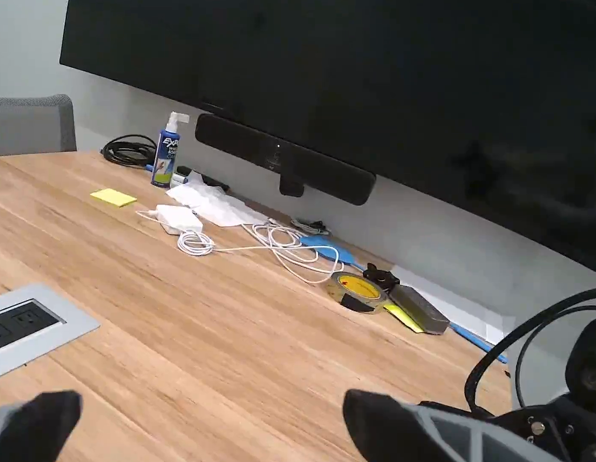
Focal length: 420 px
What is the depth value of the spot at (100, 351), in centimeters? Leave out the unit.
42.1
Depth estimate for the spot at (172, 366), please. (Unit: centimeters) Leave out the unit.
44.3
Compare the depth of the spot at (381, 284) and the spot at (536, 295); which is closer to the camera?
spot at (381, 284)
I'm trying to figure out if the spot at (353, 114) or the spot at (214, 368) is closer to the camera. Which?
spot at (214, 368)
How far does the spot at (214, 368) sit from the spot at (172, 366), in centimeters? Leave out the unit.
5.2
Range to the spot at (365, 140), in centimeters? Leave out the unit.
93.9
